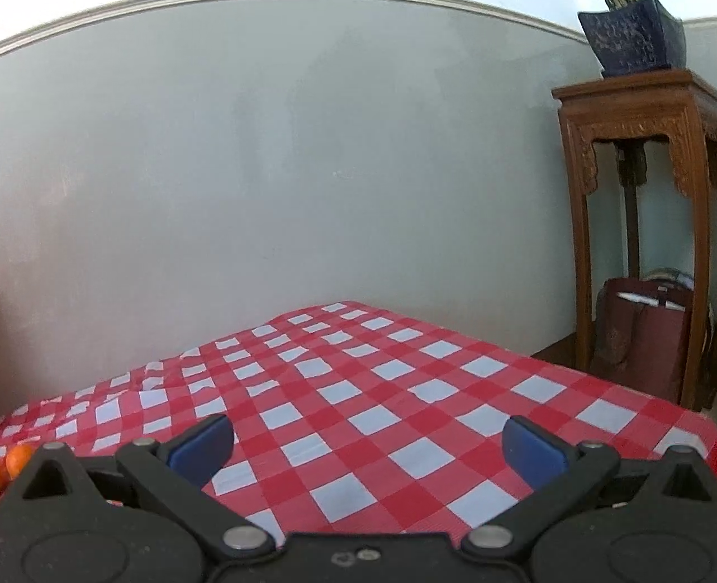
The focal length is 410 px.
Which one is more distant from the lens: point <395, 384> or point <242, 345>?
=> point <242, 345>
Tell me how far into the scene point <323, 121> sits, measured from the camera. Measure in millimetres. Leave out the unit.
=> 622
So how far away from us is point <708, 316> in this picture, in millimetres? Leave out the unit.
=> 643
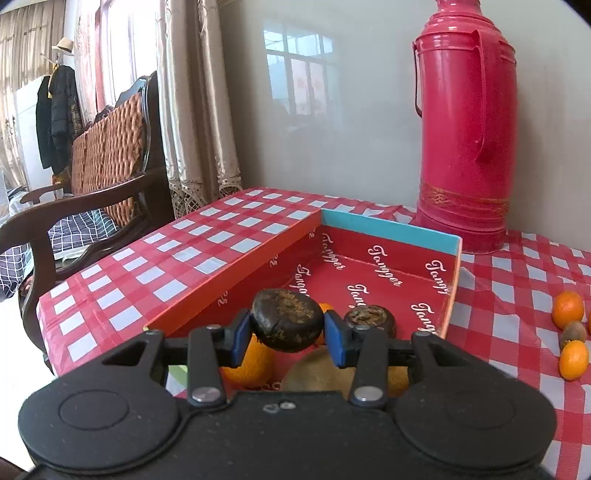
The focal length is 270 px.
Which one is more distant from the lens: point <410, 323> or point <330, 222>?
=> point <330, 222>
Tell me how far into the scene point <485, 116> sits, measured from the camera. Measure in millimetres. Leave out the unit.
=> 212
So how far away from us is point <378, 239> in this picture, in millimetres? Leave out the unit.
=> 293
